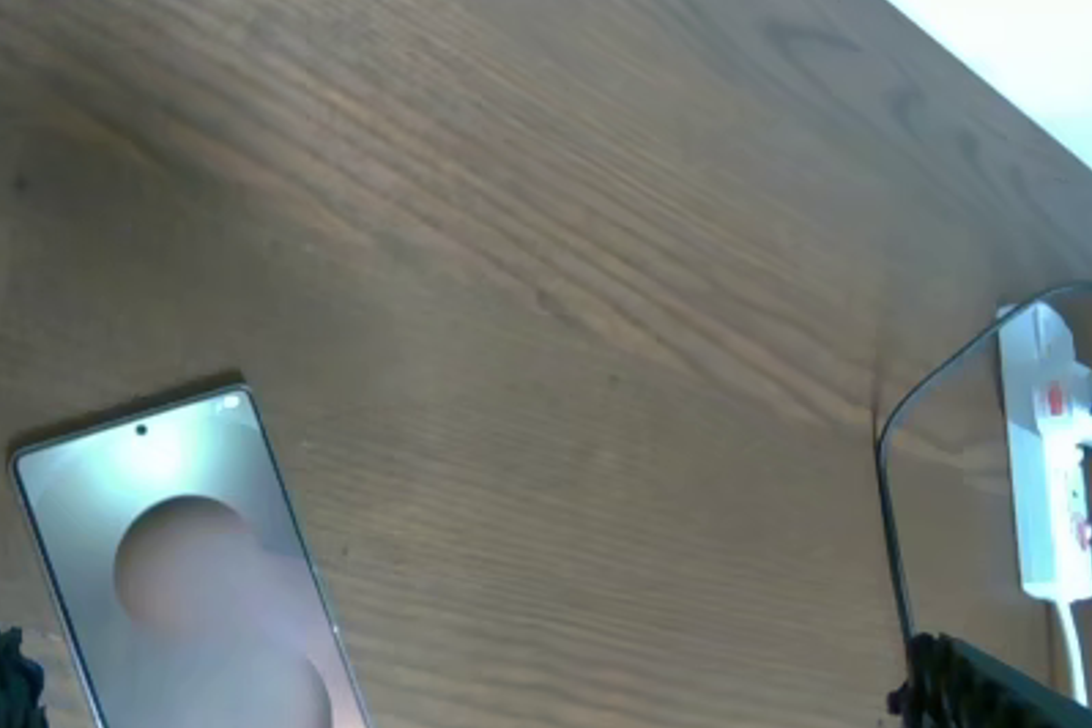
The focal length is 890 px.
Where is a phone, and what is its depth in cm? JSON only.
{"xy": [203, 639], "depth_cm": 27.8}
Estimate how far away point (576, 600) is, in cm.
37.3
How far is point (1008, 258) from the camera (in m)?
0.679
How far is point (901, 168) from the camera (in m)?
0.613
